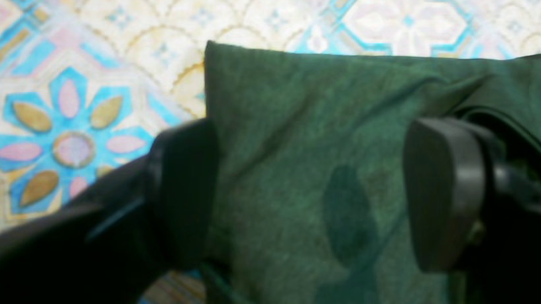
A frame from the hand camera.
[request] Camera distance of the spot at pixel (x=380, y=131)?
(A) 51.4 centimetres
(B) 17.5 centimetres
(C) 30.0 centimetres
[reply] (B) 17.5 centimetres
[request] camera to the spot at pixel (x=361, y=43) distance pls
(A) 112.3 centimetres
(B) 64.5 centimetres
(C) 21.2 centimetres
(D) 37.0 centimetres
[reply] (C) 21.2 centimetres
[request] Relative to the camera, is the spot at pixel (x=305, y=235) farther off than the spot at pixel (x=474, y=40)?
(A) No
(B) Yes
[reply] (A) No
